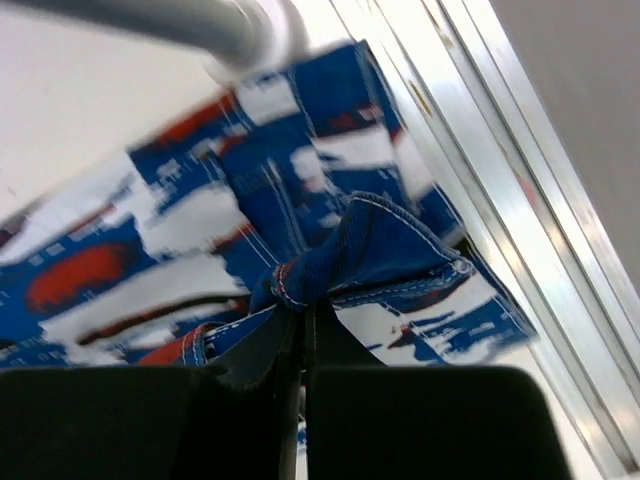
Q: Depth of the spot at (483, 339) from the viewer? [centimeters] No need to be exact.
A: approx. 26 centimeters
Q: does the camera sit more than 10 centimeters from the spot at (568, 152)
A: yes
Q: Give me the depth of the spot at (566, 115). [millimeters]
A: approx. 225 millimeters
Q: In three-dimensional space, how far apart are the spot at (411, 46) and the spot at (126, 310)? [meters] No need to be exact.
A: approx. 0.27 meters
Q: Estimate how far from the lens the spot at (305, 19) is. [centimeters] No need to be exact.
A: approx. 23 centimeters
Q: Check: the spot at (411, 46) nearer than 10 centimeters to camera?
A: no
